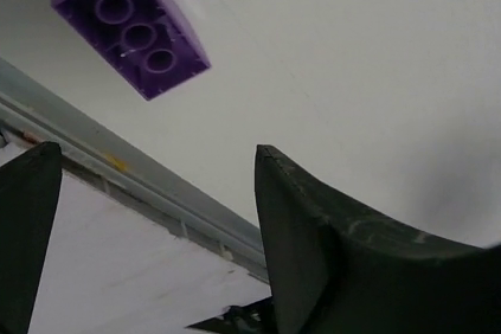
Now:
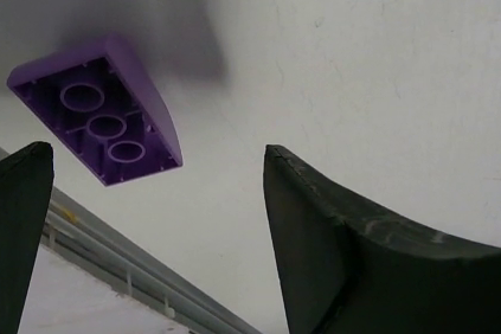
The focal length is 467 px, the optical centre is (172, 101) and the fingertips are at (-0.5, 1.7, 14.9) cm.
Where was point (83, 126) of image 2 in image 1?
[118, 41]
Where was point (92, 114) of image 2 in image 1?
[125, 25]
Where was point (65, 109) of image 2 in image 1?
[102, 24]
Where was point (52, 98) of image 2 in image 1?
[89, 15]
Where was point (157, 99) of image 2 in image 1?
[178, 9]
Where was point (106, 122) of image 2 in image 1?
[138, 31]
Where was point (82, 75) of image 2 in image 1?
out of view
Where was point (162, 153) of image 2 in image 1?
[191, 57]
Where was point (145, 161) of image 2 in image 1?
[177, 69]
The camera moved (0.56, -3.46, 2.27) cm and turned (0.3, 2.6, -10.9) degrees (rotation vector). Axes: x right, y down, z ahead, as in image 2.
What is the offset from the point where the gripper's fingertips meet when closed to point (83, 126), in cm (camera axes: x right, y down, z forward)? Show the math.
Match in image 1: (118, 41)
Lens distortion: small
With the camera's turn undone = (118, 41) rotated by (-0.3, -2.6, 10.9) degrees = (109, 32)
Parallax in y = 32 - 126 = -94 px
Pixels from centre = 32 - 101 = -69 px
Depth = (focal length · move down - pixels from centre · move ahead) / parallax = (467 · (-3.46) - (-69) · 2.27) / (-94) = (-1615.82 - (-156.63)) / (-94) = -1459.19 / (-94) = 15.5 cm
Right of the camera = (x - centre x) · depth / focal length = (83 - 172) · 15.5 / 467 = -3.0 cm
Down from the camera = (y - centre y) · depth / focal length = (126 - 101) · 15.5 / 467 = 0.8 cm
Offset = (right, down, depth) - fingertips = (-3.0, 0.8, 15.5) - (-0.5, 1.7, 14.9) = (-2.5, -0.9, 0.6) cm
Is that point where the fingertips would close? maybe
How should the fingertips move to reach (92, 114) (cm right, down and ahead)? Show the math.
Match in image 1: (125, 25)
Lens distortion: small
With the camera's turn undone = (125, 25) rotated by (-0.3, -2.6, 10.9) degrees = (119, 18)
Parallax in y = 18 - 114 = -96 px
Pixels from centre = 18 - 101 = -83 px
Depth = (focal length · move down - pixels from centre · move ahead) / parallax = (467 · (-3.46) - (-83) · 2.27) / (-96) = (-1615.82 - (-188.41)) / (-96) = -1427.41 / (-96) = 14.9 cm
Right of the camera = (x - centre x) · depth / focal length = (92 - 172) · 14.9 / 467 = -2.6 cm
Down from the camera = (y - centre y) · depth / focal length = (114 - 101) · 14.9 / 467 = 0.4 cm
Offset = (right, down, depth) - fingertips = (-2.6, 0.4, 14.9) - (-0.5, 1.7, 14.9) = (-2.1, -1.3, 0.0) cm
Is that point where the fingertips would close? maybe
